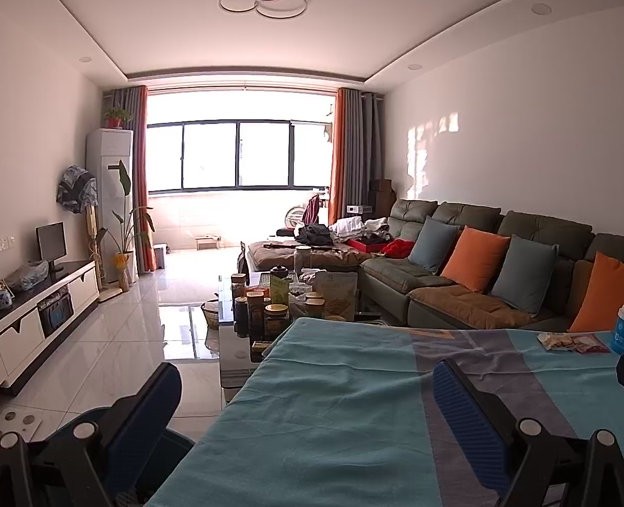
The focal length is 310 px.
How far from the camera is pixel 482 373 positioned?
1.069ft

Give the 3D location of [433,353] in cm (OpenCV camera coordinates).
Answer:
(16.4, 13.2, 38.0)

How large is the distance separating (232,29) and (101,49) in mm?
1222

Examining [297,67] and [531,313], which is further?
[297,67]

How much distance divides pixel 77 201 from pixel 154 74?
5.513ft

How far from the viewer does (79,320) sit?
1.946 m

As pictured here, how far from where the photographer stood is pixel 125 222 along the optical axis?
2905 millimetres

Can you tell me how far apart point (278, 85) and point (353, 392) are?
4.042 meters

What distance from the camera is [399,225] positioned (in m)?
2.988

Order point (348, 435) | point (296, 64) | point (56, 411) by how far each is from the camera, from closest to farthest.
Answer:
1. point (348, 435)
2. point (56, 411)
3. point (296, 64)

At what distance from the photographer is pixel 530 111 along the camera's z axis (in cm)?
165.2

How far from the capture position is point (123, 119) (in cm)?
284.0

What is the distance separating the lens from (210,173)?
15.264ft

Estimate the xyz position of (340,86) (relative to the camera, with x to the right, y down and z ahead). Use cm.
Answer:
(37.5, -215.0, 358.9)

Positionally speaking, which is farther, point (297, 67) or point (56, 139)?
point (297, 67)

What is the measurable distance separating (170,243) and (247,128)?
7.209 ft

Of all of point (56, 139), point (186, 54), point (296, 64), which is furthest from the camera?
point (296, 64)

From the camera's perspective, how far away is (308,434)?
23.8 centimetres

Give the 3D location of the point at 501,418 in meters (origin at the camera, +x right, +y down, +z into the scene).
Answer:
(0.053, 0.044, 0.065)

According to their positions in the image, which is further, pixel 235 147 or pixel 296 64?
pixel 235 147

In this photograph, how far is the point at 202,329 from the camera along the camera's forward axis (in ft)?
6.788

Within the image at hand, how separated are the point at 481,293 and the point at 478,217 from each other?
67.4 centimetres

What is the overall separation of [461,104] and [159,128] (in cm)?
423.2
